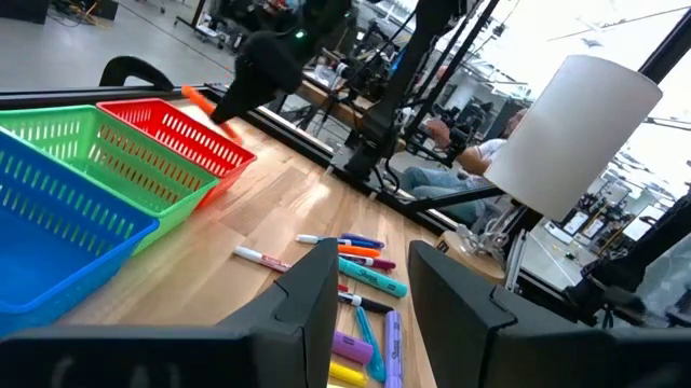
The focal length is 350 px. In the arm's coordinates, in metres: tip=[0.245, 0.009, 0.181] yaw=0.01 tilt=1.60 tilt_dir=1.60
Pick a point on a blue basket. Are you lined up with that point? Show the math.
Blue basket: at (72, 231)
Where the gripper would land if lowered straight down: below the image
Error right in the image ≈ -0.167 m
Error up in the image ≈ 0.148 m
Image right, in the arm's axes = (cos(yaw), sin(yaw)) = (cos(0.01), sin(0.01)) = (1.000, 0.010)
Image up, in the arm's axes = (-sin(yaw), cos(yaw)) = (-0.010, 1.000)
Move = error right · image right + error up · image up = -0.167 · (1.000, 0.010) + 0.148 · (-0.010, 1.000) = (-0.168, 0.146) m
New position = tip + move = (0.245, 0.009) + (-0.168, 0.146) = (0.077, 0.155) m
Length of the move = √((-0.168)² + 0.146²) = 0.223 m
Lined up (within 0.02 m)? 0.223 ≥ 0.02, so no
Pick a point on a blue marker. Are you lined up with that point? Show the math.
Blue marker: at (375, 366)
Where the gripper would land if lowered straight down: below the image
Error right in the image ≈ 0.114 m
Error up in the image ≈ 0.164 m
Image right, in the arm's axes = (cos(yaw), sin(yaw)) = (cos(0.01), sin(0.01)) = (1.000, 0.010)
Image up, in the arm's axes = (-sin(yaw), cos(yaw)) = (-0.010, 1.000)
Move = error right · image right + error up · image up = 0.114 · (1.000, 0.010) + 0.164 · (-0.010, 1.000) = (0.112, 0.165) m
New position = tip + move = (0.245, 0.009) + (0.112, 0.165) = (0.357, 0.174) m
Length of the move = √(0.112² + 0.165²) = 0.199 m
Lined up (within 0.02 m)? 0.199 ≥ 0.02, so no
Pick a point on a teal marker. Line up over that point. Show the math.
Teal marker: at (356, 271)
Where the gripper would land if lowered straight down: below the image
Error right in the image ≈ 0.088 m
Error up in the image ≈ 0.299 m
Image right, in the arm's axes = (cos(yaw), sin(yaw)) = (cos(0.01), sin(0.01)) = (1.000, 0.010)
Image up, in the arm's axes = (-sin(yaw), cos(yaw)) = (-0.010, 1.000)
Move = error right · image right + error up · image up = 0.088 · (1.000, 0.010) + 0.299 · (-0.010, 1.000) = (0.085, 0.300) m
New position = tip + move = (0.245, 0.009) + (0.085, 0.300) = (0.330, 0.309) m
Length of the move = √(0.085² + 0.300²) = 0.312 m
Lined up already (within 0.02 m)? 0.312 ≥ 0.02, so no
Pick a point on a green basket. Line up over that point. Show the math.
Green basket: at (121, 160)
Where the gripper would land if lowered straight down: below the image
Error right in the image ≈ -0.204 m
Error up in the image ≈ 0.259 m
Image right, in the arm's axes = (cos(yaw), sin(yaw)) = (cos(0.01), sin(0.01)) = (1.000, 0.010)
Image up, in the arm's axes = (-sin(yaw), cos(yaw)) = (-0.010, 1.000)
Move = error right · image right + error up · image up = -0.204 · (1.000, 0.010) + 0.259 · (-0.010, 1.000) = (-0.207, 0.257) m
New position = tip + move = (0.245, 0.009) + (-0.207, 0.257) = (0.038, 0.266) m
Length of the move = √((-0.207)² + 0.257²) = 0.330 m
Lined up already (within 0.02 m)? 0.330 ≥ 0.02, so no
